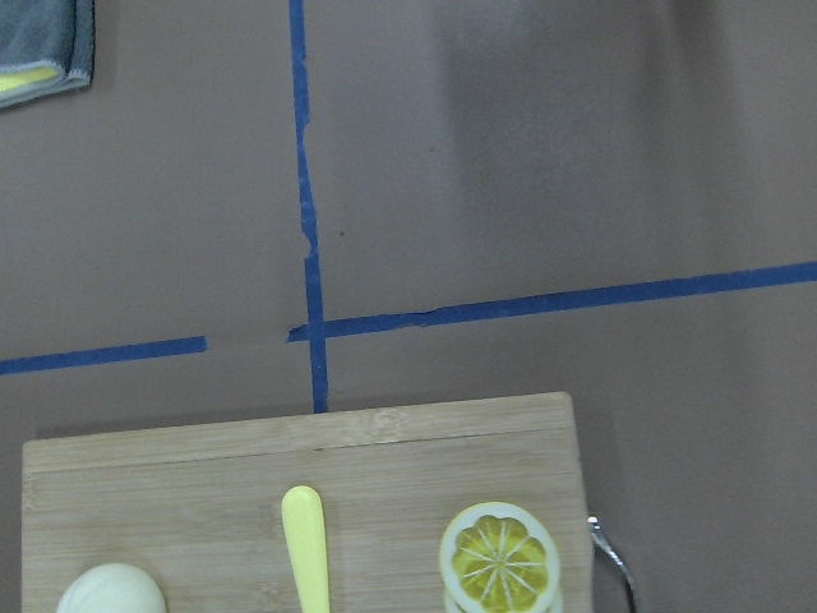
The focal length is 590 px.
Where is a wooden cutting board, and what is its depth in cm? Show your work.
Location: (180, 503)
Opposite edges: (23, 503), (584, 503)
Size in the image = 584 - 23 = 561 px
Real size ≈ 33.1 cm
Depth = focal length × real size / size in the image = 590 × 33.1 / 561 = 34.8 cm
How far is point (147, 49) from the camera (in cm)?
40.5
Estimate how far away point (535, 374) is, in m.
0.327
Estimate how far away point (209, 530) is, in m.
0.334
